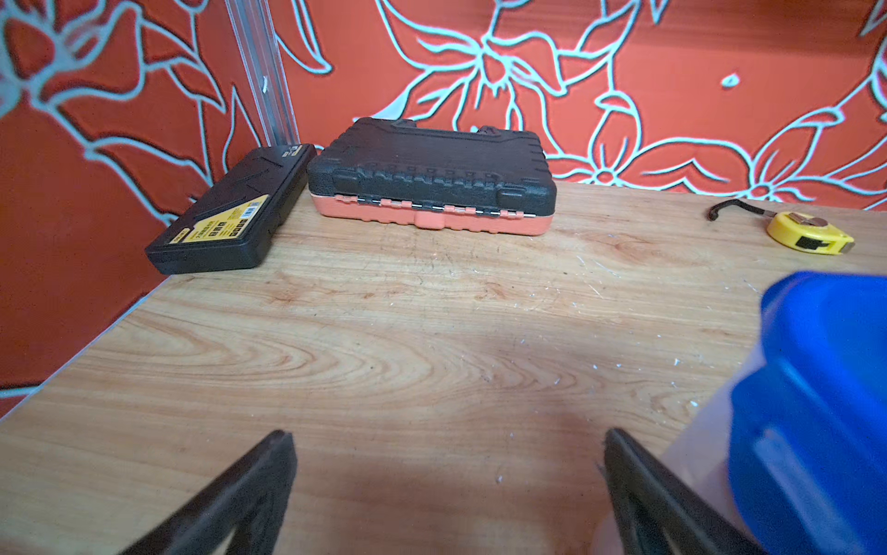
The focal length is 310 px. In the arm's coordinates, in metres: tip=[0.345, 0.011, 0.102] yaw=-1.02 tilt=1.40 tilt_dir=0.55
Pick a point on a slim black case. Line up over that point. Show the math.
Slim black case: pixel (485, 170)
Spot straight below the gripper: (442, 540)
Offset right in the picture ≈ 0.039 m
Offset up in the picture ≈ 0.280 m
Picture right, in the arm's axes = (cos(yaw), sin(yaw)) = (cos(-1.02), sin(-1.02)) = (0.523, -0.852)
Picture up, in the arm's axes = (-sin(yaw), cos(yaw)) = (0.852, 0.523)
Move = offset right × picture right + offset up × picture up = 0.039 × (0.523, -0.852) + 0.280 × (0.852, 0.523) = (0.259, 0.113) m
New position = tip + move = (0.345, 0.011) + (0.259, 0.113) = (0.604, 0.124) m
Length of the move = √(0.259² + 0.113²) = 0.283 m
Lined up before moving (within 0.02 m)? 0.283 ≥ 0.02, so no
